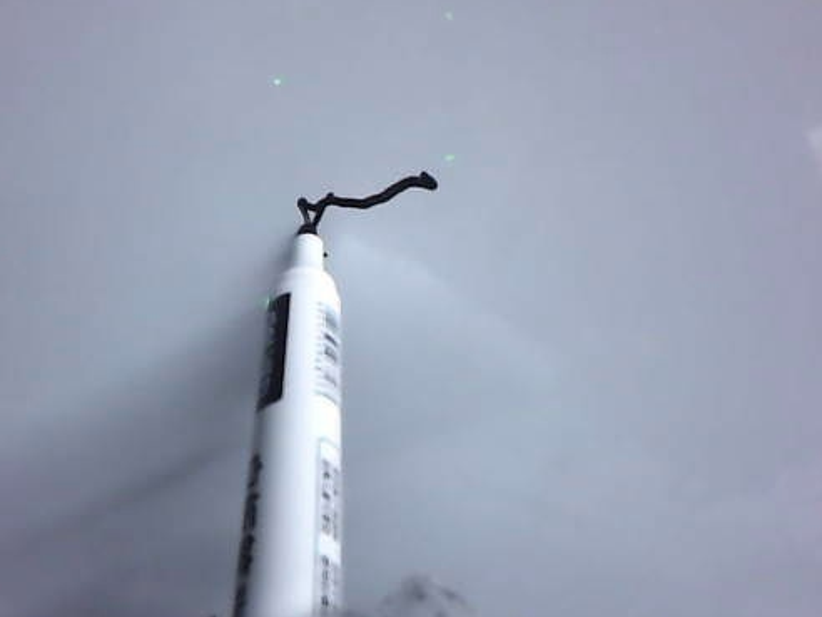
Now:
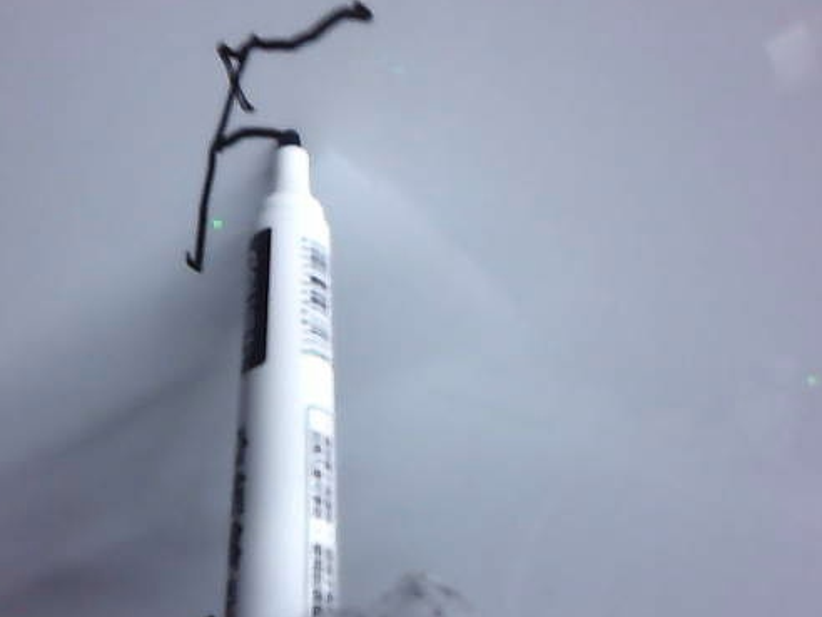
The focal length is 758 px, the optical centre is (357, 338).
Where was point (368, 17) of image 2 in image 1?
[433, 186]
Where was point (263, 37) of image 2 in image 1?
[338, 196]
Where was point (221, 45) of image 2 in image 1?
[300, 200]
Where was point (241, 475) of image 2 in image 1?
on the gripper
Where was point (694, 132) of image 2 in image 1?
[731, 312]
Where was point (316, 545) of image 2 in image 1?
moved
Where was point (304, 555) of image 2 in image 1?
moved
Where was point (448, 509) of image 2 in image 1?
out of view
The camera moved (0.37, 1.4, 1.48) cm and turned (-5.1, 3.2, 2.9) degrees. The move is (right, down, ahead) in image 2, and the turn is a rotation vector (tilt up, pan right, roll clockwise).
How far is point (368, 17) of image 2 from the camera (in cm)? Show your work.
Match in image 1: (433, 186)
Lens distortion: small
With the camera's turn undone = (433, 186) rotated by (5.1, -3.2, -2.9) degrees = (382, 112)
Disparity in y = 112 − 17 = 95 px
Pixels from centre = 112 − 338 = -226 px
Depth = (focal length × move down − pixels from centre × move ahead) ÷ disparity = (758 × 1.4 − (-226) × 1.48) ÷ 95 = (1061.2 − (-334.48)) ÷ 95 = 1395.68 ÷ 95 = 14.7 cm
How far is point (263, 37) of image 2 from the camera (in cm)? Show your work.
Match in image 1: (338, 196)
Lens distortion: small
With the camera's turn undone = (338, 196) rotated by (5.1, -3.2, -2.9) degrees = (286, 126)
Disparity in y = 126 − 37 = 89 px
Pixels from centre = 126 − 338 = -212 px
Depth = (focal length × move down − pixels from centre × move ahead) ÷ disparity = (758 × 1.4 − (-212) × 1.48) ÷ 89 = (1061.2 − (-313.76)) ÷ 89 = 1374.96 ÷ 89 = 15.4 cm
